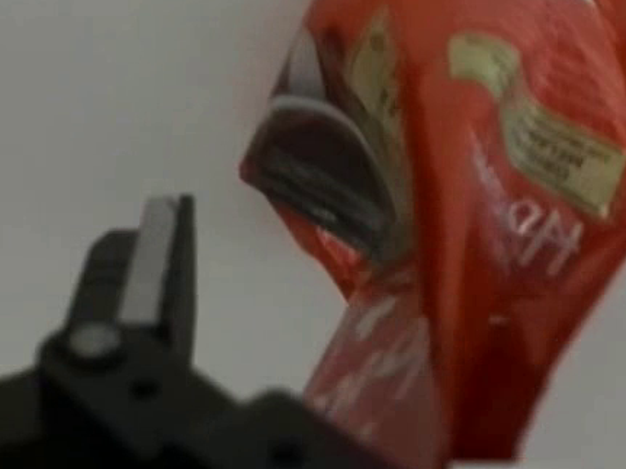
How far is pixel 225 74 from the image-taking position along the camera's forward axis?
11.52 inches

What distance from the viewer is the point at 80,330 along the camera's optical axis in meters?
0.12

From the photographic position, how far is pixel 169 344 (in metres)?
0.12

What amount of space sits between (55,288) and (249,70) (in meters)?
0.11

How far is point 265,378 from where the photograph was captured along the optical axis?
361mm

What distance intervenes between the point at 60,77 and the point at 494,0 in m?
0.14

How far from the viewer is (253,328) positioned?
1.144 ft

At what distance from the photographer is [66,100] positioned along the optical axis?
30.4 cm

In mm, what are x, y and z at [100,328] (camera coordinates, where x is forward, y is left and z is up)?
(118, 23, -10)

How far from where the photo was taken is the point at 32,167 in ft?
1.05

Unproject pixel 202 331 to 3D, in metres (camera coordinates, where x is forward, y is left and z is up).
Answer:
(0.352, 0.036, -0.031)

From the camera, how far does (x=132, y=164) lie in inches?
12.40

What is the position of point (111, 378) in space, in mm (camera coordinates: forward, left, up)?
(111, 21, -15)

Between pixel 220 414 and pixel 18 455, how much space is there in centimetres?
2.5

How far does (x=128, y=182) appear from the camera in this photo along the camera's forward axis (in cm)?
31.9

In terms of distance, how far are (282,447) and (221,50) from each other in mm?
207
